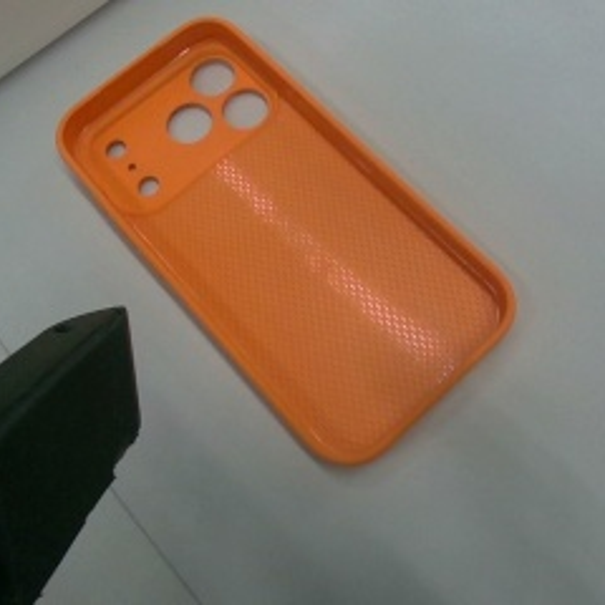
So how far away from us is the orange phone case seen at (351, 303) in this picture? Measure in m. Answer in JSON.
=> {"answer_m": 0.17}
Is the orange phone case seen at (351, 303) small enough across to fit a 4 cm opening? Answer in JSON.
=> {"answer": false}
